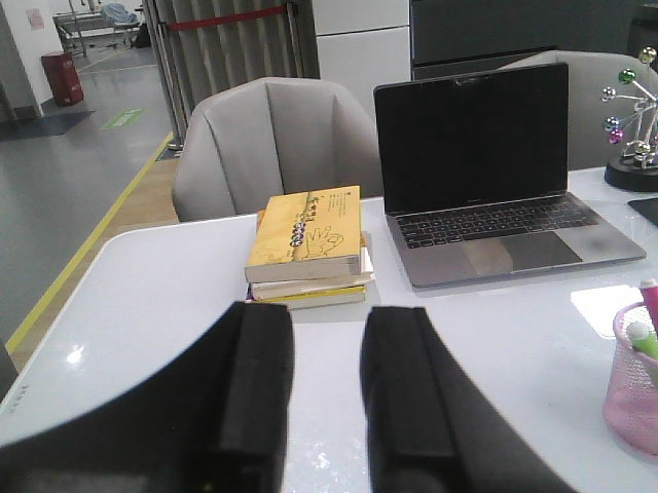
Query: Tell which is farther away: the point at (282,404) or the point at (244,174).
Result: The point at (244,174)
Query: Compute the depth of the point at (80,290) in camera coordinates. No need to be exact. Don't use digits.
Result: Seventy-four centimetres
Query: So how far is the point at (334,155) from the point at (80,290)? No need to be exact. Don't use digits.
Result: Sixty-one centimetres
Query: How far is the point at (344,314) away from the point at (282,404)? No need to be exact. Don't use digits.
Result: Fifty-four centimetres
